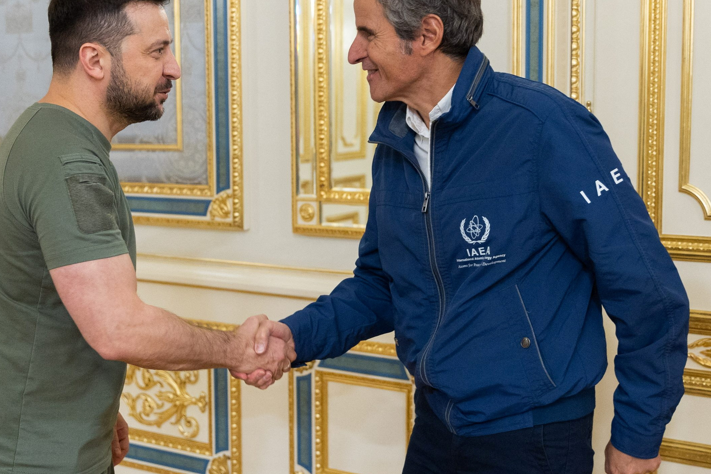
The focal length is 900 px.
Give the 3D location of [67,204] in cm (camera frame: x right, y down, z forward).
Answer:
(-48, -5, 150)

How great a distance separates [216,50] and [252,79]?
147mm

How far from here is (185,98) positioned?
9.17 feet

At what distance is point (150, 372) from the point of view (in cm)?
299

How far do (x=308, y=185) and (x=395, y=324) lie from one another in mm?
897

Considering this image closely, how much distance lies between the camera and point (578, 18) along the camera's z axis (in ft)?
7.35

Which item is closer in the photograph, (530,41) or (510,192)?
(510,192)

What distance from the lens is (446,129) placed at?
1.67 meters

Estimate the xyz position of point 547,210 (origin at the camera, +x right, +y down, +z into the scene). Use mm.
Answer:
(340, -48, 1604)

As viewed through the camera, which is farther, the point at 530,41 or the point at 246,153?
the point at 246,153

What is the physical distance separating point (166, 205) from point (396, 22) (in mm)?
1418

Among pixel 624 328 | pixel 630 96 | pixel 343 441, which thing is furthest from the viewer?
pixel 343 441

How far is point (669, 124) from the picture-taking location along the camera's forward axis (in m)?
2.20

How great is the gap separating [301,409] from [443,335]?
3.88ft

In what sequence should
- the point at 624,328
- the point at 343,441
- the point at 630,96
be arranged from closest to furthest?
the point at 624,328 < the point at 630,96 < the point at 343,441

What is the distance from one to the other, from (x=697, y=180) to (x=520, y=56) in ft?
1.73

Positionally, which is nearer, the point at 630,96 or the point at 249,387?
the point at 630,96

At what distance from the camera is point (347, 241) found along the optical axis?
2.62 m

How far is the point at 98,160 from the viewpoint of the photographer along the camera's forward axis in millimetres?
1575

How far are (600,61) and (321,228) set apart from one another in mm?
911

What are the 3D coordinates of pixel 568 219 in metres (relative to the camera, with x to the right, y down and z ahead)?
(0.37, -0.03, 1.57)

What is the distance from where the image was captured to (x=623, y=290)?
156cm

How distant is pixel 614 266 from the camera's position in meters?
1.55
